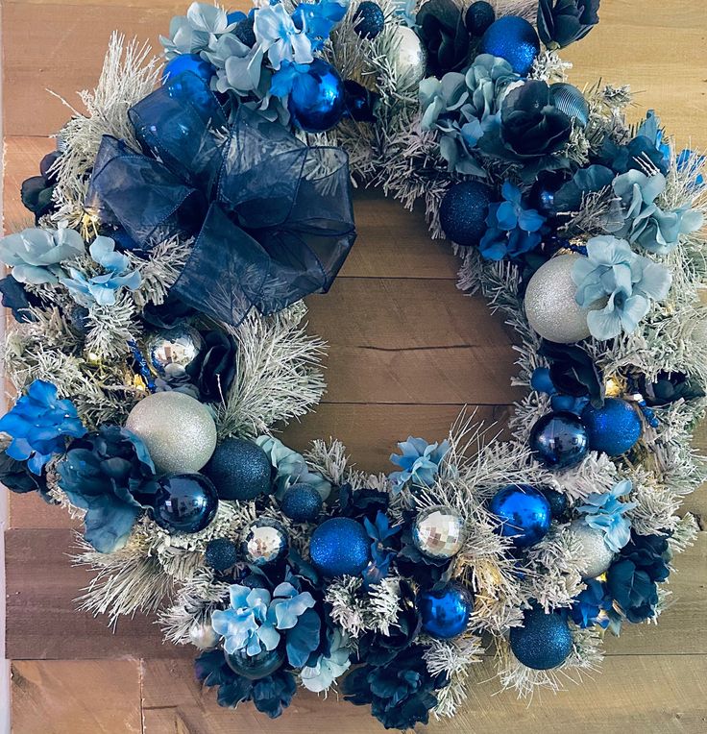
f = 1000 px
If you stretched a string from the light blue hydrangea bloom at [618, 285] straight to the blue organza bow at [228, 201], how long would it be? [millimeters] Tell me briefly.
I get 345 millimetres.
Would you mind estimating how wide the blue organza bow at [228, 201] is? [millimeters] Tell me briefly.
About 236 millimetres, judging by the image.
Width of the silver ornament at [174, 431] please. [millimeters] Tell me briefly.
It measures about 78 millimetres.
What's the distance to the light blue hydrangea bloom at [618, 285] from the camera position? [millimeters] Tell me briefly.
The light blue hydrangea bloom at [618, 285] sits about 849 millimetres away.
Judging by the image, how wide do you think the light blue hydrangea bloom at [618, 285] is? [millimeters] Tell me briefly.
Probably around 83 millimetres.
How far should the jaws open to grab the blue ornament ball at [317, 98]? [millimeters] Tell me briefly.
Best guess: 65 millimetres.
